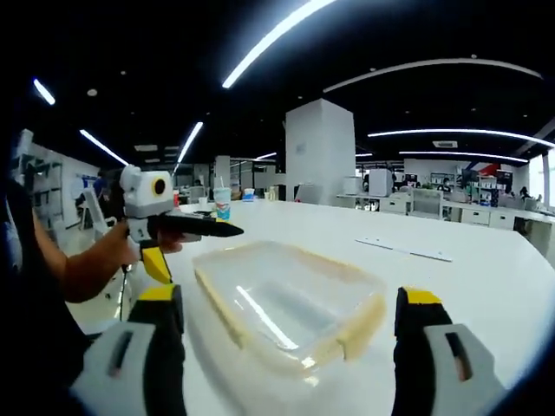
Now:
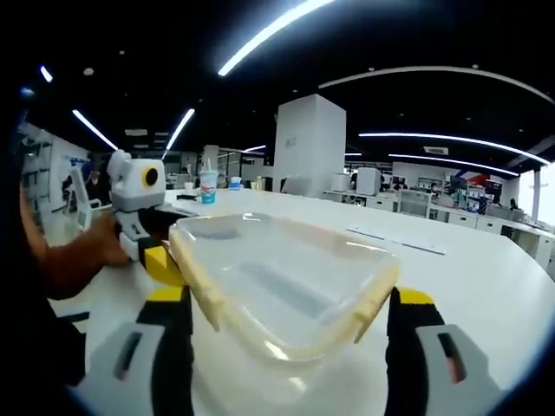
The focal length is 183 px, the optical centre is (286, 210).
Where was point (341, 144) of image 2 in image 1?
[350, 146]
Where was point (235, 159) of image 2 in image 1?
[247, 168]
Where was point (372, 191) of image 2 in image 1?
[384, 192]
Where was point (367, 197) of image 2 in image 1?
[380, 198]
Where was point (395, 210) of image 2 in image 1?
[408, 210]
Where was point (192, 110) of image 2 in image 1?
[201, 123]
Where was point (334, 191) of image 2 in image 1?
[347, 194]
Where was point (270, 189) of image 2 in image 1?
[284, 197]
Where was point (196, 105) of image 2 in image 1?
[204, 118]
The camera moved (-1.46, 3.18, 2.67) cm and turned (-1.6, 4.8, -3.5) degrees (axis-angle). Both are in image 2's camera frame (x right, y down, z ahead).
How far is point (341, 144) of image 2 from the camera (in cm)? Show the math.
In image 1: (350, 146)
Lens distortion: too large to triangulate
Estimated depth: about 342.5 cm
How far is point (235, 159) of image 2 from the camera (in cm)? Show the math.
In image 1: (247, 168)
Lens distortion: small
Without the rotation = (247, 168) rotated by (1.6, -4.8, 3.5) degrees = (233, 159)
Shift in x = 233 - 235 = -2 px, too small to triangulate
Estimated depth: about 562.8 cm
